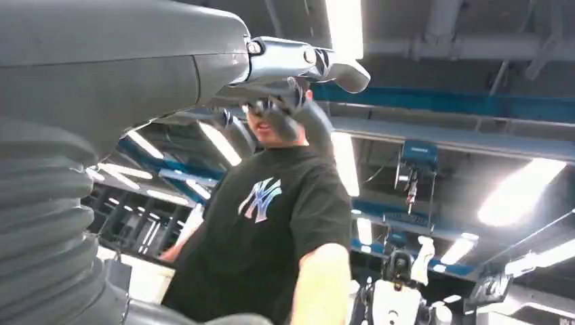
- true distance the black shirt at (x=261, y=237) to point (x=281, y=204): 9 centimetres
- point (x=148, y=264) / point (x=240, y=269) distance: 19 centimetres
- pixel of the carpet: not in view
